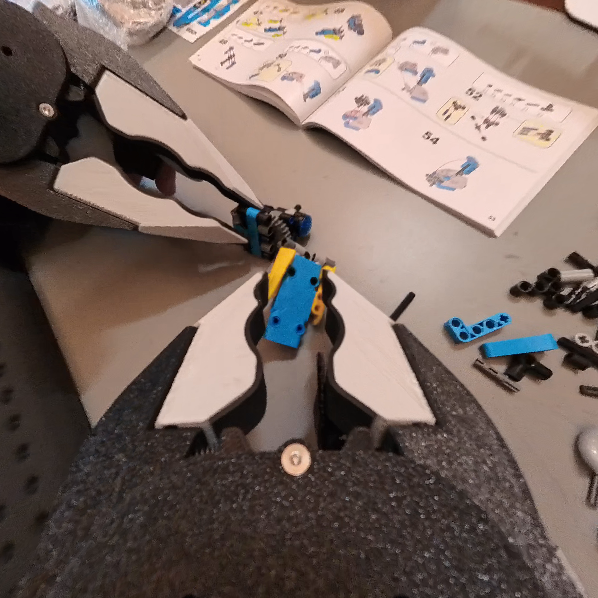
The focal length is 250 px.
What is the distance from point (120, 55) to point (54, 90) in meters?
0.037

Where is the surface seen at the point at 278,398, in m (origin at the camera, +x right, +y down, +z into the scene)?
(-0.013, 0.063, 0.160)

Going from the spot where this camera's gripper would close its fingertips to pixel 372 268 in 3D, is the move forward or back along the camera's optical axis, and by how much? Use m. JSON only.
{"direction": "forward", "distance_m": 0.024}

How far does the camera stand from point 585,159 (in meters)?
0.173

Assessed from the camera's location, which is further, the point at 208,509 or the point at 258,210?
the point at 258,210

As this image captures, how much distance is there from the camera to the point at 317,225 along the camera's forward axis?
194 millimetres

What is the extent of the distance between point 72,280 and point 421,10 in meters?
0.418

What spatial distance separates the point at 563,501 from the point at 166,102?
0.289m

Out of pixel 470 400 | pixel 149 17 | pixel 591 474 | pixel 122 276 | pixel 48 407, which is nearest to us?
pixel 470 400

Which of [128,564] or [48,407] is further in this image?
[48,407]

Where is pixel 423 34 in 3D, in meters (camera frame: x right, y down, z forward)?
(0.106, -0.226, 0.214)

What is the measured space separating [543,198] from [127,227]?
0.265 meters

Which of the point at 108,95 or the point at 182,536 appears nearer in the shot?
the point at 182,536

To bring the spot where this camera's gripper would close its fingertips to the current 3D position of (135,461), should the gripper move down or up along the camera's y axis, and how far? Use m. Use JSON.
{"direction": "down", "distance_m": 0.051}

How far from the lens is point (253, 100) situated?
25.1 centimetres

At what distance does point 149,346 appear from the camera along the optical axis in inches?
7.35

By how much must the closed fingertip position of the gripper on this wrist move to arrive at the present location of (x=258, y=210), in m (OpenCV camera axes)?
(-0.027, -0.045, 0.017)

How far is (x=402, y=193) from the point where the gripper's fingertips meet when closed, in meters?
0.109

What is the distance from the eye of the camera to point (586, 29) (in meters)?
0.206

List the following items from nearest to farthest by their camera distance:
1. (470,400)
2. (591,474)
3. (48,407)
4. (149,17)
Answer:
1. (470,400)
2. (591,474)
3. (48,407)
4. (149,17)

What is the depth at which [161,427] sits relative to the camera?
0.202ft

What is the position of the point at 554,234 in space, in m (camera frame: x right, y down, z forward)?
(0.164, -0.041, 0.161)

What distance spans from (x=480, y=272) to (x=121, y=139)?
22.8cm

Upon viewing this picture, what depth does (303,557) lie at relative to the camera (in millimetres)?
40

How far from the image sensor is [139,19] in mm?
283

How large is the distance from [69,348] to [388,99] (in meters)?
0.324

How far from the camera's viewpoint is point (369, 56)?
234mm
